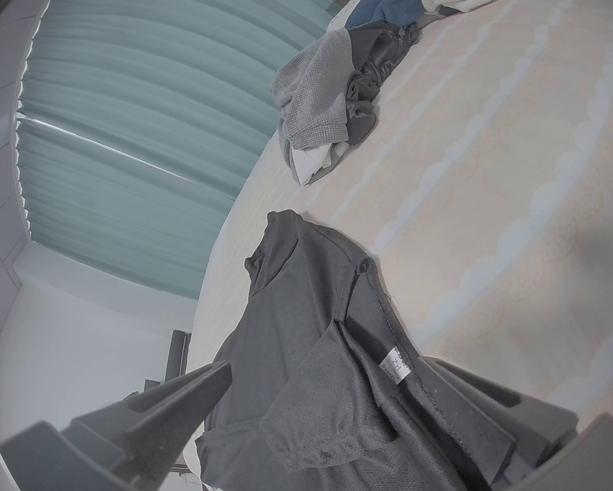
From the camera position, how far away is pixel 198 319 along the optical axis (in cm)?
104.9

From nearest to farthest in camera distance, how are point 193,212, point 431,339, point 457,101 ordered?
point 431,339
point 457,101
point 193,212

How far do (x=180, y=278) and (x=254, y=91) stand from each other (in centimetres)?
209.4

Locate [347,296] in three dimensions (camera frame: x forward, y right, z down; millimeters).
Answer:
(159, 33, 41)

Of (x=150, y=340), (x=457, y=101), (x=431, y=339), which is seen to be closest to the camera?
(x=431, y=339)

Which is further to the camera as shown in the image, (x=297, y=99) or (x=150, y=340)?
(x=150, y=340)

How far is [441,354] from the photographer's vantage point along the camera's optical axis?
90mm

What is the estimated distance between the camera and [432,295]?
0.358 ft

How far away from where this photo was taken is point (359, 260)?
0.160 m

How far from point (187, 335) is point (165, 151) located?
1997 millimetres

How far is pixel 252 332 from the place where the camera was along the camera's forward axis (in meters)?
0.299

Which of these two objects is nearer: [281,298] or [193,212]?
[281,298]

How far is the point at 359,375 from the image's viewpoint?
113 millimetres

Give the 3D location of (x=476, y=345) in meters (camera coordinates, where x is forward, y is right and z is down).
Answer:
(0.076, 0.087, 0.050)

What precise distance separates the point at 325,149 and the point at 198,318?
1.179 m

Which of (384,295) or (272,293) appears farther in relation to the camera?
(272,293)

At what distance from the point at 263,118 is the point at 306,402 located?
56.79 inches

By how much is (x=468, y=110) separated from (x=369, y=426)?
0.244 metres

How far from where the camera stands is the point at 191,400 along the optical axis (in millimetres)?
57

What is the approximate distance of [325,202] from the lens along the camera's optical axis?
0.869ft

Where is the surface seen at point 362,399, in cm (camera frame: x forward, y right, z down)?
(10.2, 3.4, 9.5)

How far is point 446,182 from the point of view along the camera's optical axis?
4.92 inches

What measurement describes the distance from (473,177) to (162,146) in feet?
5.529
